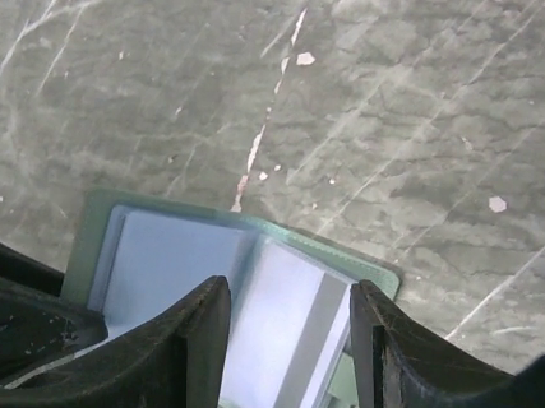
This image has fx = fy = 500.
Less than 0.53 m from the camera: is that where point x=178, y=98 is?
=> yep
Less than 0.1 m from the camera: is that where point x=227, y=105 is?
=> nope
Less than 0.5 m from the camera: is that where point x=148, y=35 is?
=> yep
